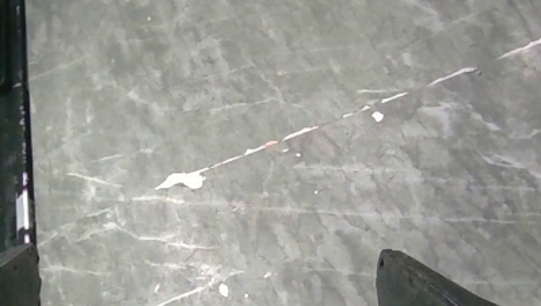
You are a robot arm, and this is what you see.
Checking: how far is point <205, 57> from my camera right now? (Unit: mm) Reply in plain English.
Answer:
The range from the camera to point <205, 57> is 436 millimetres.
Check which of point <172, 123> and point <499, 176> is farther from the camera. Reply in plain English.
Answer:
Between point <172, 123> and point <499, 176>, the object deeper in the scene is point <172, 123>.
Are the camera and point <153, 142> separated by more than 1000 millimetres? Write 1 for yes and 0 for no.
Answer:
0
